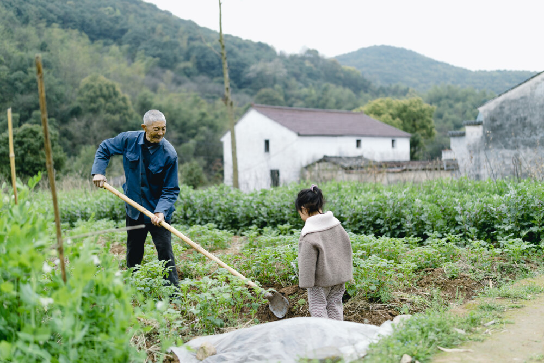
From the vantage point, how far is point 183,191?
26.1 ft

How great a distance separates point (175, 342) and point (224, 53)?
11.7 metres

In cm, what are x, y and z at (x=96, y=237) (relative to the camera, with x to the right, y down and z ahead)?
(-94, 30, 220)

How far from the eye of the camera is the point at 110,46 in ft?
153

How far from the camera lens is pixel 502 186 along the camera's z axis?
6.20 meters

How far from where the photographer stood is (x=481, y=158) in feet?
61.4

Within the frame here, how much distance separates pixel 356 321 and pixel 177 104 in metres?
37.8

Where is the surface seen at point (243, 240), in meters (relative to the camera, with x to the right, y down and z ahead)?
(-0.44, 0.90, 6.30)

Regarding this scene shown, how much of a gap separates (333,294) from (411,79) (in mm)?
75050

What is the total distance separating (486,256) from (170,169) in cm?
333

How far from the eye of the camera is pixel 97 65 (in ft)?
133

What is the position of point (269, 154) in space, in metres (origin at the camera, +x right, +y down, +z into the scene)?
(-0.20, -1.82, 27.59)

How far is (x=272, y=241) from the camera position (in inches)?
191

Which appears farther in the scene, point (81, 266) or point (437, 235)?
point (437, 235)

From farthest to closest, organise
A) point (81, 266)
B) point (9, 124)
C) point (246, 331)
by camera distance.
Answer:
point (246, 331) > point (9, 124) > point (81, 266)

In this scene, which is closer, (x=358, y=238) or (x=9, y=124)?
(x=9, y=124)

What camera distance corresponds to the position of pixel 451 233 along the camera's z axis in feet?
17.4

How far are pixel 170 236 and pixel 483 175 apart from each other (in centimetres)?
1769

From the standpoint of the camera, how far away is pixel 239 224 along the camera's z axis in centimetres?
714

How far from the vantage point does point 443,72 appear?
2781 inches

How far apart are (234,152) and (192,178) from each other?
35.3 feet

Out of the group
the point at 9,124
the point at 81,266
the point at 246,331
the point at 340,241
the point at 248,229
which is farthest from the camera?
the point at 248,229
